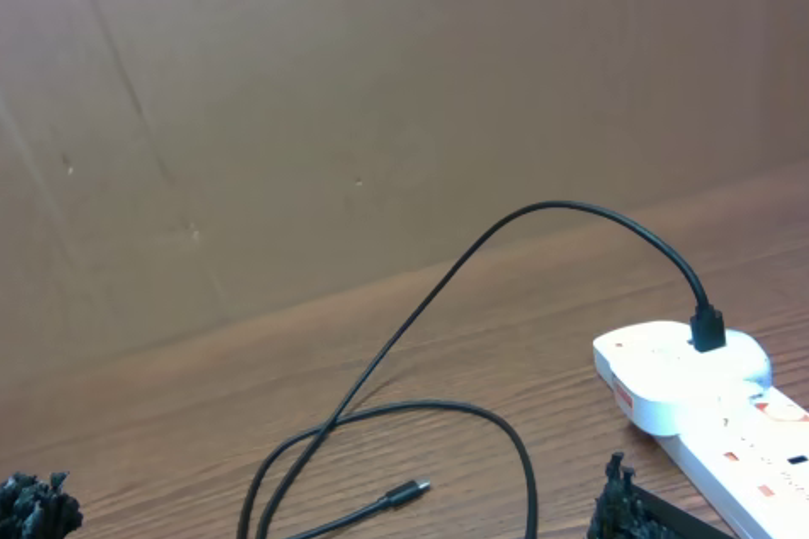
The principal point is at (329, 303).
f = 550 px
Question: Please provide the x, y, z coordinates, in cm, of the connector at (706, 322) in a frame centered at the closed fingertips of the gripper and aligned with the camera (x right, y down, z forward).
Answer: 19.0, -2.5, 18.1

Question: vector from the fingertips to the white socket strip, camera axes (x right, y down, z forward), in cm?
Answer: 20.4, 4.2, 15.3

